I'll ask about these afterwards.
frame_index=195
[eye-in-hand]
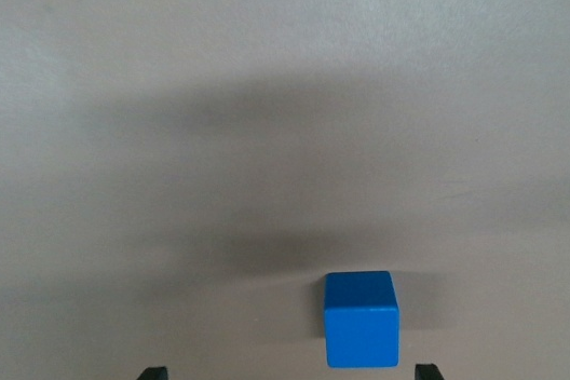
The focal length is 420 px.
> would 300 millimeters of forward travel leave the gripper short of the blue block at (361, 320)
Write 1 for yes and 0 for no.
0
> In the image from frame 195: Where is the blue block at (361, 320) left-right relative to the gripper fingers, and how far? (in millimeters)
The side offset from the fingertips to the blue block at (361, 320) works out to 39 millimeters to the right.
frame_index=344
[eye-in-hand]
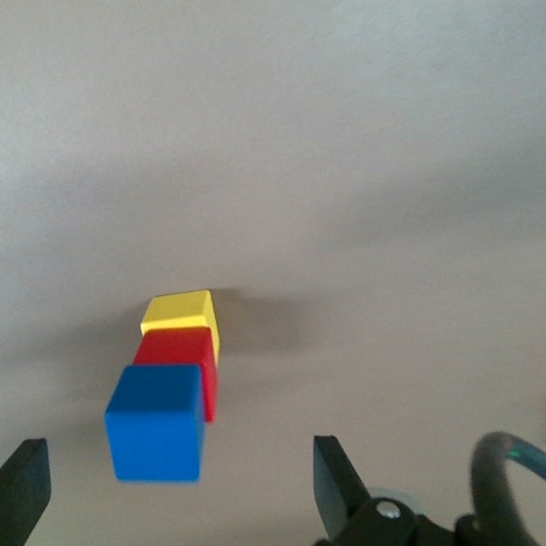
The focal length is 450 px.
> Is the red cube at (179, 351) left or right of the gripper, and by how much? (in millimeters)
Centering the tool tip on the red cube at (179, 351) calls for a sideways translation of 9 millimeters to the left.
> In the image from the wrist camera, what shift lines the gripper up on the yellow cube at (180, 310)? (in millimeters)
The horizontal and vertical correction to target the yellow cube at (180, 310) is 10 millimeters to the left and 16 millimeters up.
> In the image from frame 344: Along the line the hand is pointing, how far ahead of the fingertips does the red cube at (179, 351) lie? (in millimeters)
For the fingertips to be even with the red cube at (179, 351), the arm must advance 137 millimeters.
